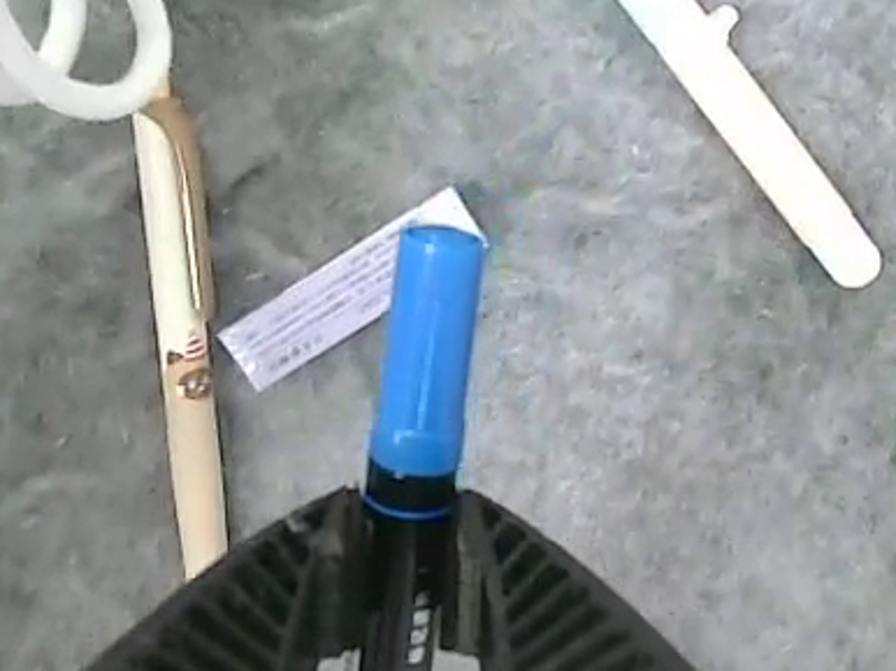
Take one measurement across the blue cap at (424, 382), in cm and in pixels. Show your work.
Actual span ≈ 3.1 cm
Edges: (413, 476), (443, 227)
Apparent span = sqrt((443 - 413)^2 + (476 - 227)^2) = 251 px
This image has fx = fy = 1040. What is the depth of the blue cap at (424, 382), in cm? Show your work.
Depth = focal length * actual span / apparent span = 1040 * 3.1 / 251 = 12.8 cm
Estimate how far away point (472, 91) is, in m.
0.235
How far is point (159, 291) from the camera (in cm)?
23.8
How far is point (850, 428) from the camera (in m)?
0.252
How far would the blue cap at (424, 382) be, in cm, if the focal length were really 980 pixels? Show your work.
Depth = focal length * actual span / apparent span = 980 * 3.1 / 251 = 12.1 cm
